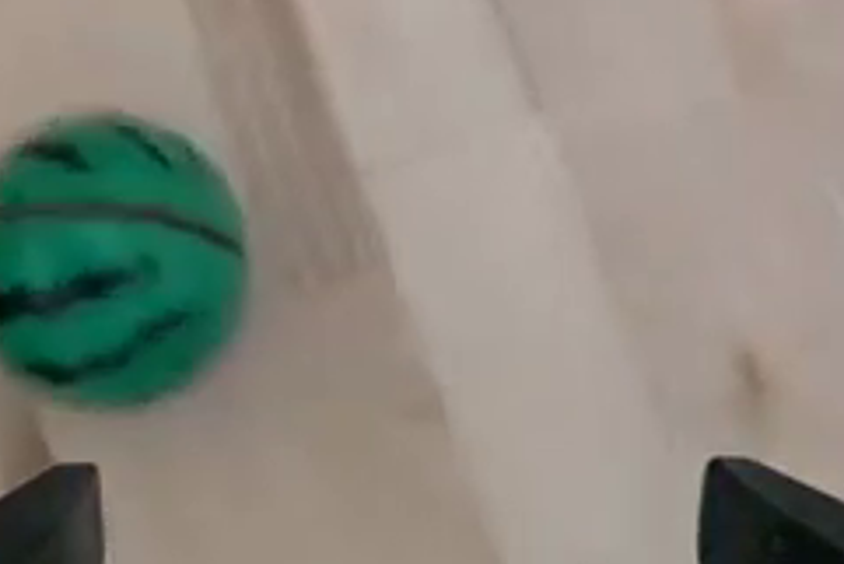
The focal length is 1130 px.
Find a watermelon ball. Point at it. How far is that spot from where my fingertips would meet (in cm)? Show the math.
Where the fingertips would meet: at (397, 506), depth: about 10.9 cm
Watermelon ball: at (110, 218), depth: about 21.8 cm
Ahead = object depth - fingertip depth = 21.8 - 10.9 = 10.9 cm
Right of the fingertips: about -4.5 cm
Down from the fingertips: about -3.7 cm
Distance = sqrt(ahead^2 + right^2 + down^2) = sqrt(10.9^2 + (-4.5)^2 + (-3.7)^2) = 12.4 cm
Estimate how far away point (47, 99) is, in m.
0.275
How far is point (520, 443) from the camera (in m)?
0.275
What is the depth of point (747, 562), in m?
0.095
